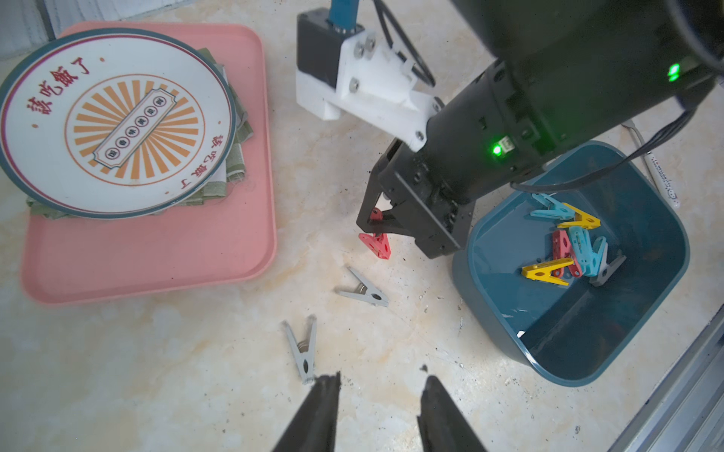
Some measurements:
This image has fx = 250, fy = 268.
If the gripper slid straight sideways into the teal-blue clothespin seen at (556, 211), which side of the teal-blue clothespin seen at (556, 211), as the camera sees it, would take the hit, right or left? left
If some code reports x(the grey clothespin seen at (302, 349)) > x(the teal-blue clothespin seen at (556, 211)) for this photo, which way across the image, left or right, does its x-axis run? left
